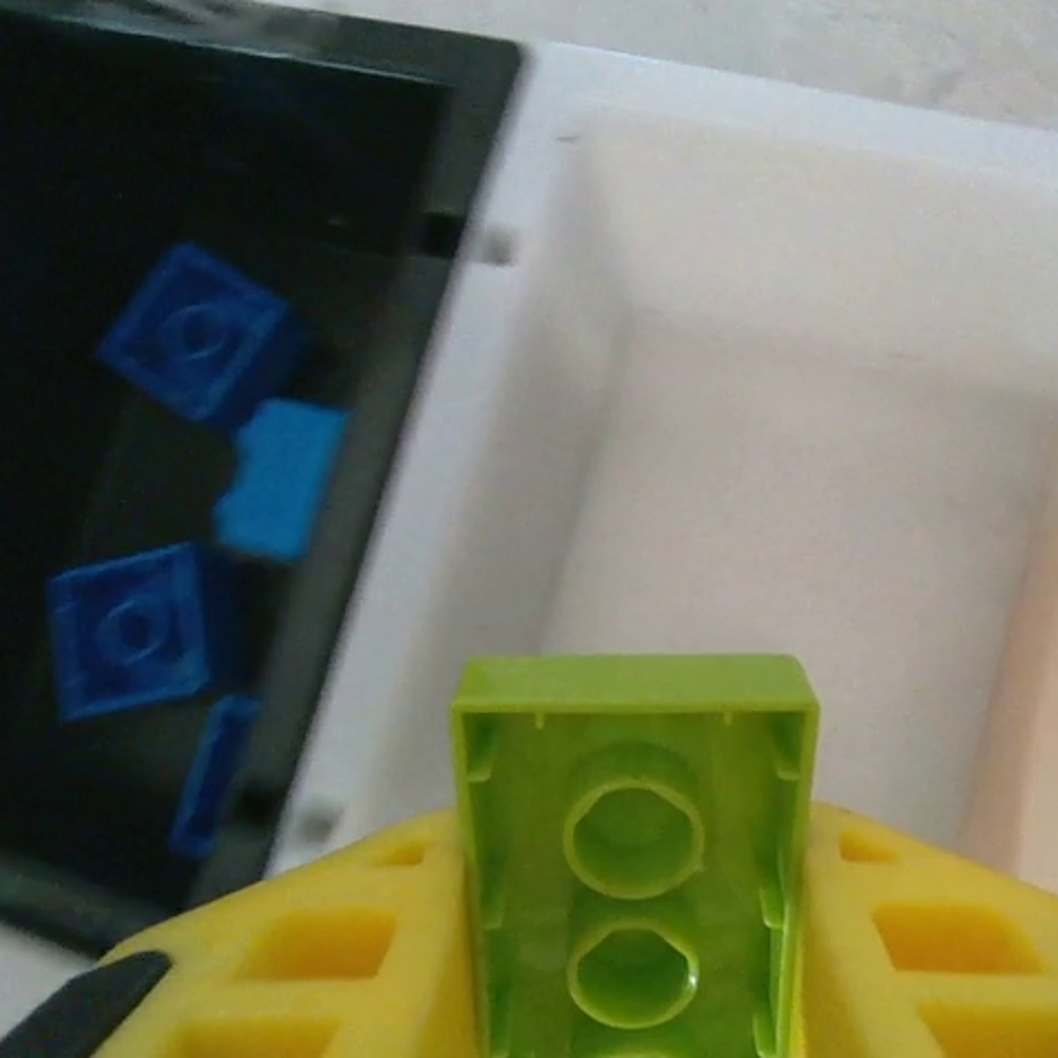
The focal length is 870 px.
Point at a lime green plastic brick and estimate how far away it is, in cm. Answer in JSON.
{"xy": [636, 786], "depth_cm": 7.6}
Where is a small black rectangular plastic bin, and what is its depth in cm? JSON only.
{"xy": [100, 133], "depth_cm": 18.7}
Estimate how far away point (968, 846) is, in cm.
17.8
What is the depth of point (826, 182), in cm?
13.7
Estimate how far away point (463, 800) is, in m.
0.077
